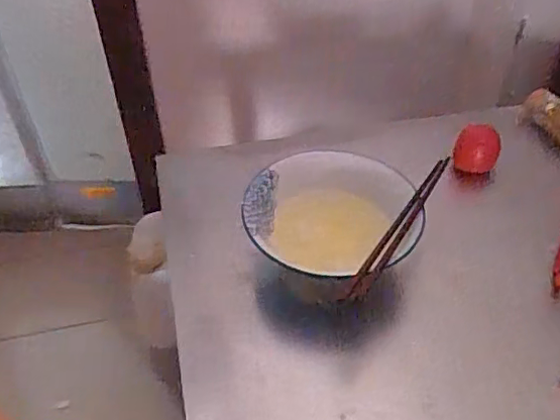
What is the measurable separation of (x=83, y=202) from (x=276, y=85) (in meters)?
0.65

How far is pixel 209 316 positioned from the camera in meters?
0.60

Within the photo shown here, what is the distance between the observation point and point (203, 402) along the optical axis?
0.54 meters

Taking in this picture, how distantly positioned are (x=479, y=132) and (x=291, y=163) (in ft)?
0.82

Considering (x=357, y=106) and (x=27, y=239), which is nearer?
(x=357, y=106)

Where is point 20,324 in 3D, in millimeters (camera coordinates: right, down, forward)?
(-616, 272, 1426)

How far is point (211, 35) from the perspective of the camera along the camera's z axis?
3.483 ft

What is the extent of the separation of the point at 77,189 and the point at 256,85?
1.966ft

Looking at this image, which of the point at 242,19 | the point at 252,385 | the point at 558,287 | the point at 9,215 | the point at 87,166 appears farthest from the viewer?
the point at 87,166

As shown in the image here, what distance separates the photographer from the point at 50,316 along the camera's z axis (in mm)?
1434

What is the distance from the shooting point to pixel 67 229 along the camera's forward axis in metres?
1.60

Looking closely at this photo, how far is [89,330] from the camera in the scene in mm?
1385

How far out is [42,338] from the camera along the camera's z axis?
1405 mm

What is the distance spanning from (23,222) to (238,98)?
0.73m

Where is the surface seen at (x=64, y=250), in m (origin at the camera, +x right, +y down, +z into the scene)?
(-0.556, 0.105, 1.540)

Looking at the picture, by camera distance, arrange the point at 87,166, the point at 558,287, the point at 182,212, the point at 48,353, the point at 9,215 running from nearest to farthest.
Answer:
the point at 558,287 < the point at 182,212 < the point at 48,353 < the point at 9,215 < the point at 87,166

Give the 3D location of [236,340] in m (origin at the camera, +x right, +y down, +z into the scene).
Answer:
(-0.043, 0.131, 0.589)

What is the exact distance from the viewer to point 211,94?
1.22m

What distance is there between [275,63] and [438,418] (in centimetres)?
78.9

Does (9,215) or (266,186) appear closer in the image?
(266,186)

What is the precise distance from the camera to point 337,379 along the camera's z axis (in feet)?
1.84

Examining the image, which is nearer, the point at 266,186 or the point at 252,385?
the point at 252,385

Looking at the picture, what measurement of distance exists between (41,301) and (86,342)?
186mm
